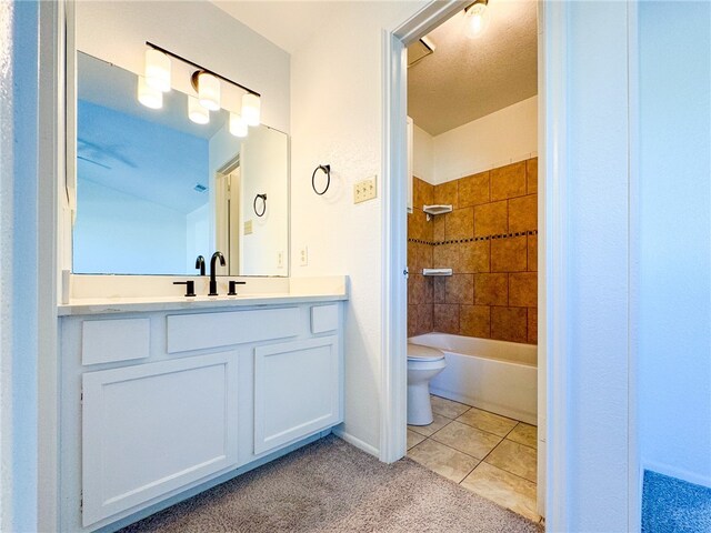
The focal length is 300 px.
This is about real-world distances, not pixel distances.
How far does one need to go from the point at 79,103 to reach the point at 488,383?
2710 mm

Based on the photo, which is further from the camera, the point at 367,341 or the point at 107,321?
the point at 367,341

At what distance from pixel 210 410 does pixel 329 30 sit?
207cm

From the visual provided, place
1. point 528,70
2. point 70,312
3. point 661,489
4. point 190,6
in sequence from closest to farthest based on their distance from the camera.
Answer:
1. point 70,312
2. point 661,489
3. point 190,6
4. point 528,70

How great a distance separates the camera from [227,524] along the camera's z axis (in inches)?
41.4

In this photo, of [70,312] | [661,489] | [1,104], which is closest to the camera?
[1,104]

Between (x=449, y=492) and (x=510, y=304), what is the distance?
1.75 metres

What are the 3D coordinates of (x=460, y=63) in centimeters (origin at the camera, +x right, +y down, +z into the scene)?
(73, -142, 213)

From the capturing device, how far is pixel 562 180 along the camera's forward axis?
3.05 ft

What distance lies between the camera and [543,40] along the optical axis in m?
1.01

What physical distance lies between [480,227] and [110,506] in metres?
2.86

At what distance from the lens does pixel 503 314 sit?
2.60m

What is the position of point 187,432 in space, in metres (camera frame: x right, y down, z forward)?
(-0.61, 0.60, 1.11)

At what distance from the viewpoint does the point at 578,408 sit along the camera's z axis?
0.90 m

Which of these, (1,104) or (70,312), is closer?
(1,104)

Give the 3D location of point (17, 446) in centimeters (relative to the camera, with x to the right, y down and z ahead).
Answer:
(-30, 16, 27)

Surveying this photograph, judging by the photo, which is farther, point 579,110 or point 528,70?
point 528,70

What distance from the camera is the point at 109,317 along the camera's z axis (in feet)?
3.12

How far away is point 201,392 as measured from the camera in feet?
3.76

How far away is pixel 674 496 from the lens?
117 centimetres

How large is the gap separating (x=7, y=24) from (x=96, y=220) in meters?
1.44

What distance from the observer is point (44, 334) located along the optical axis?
73 centimetres

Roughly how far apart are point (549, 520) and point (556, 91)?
51.8 inches
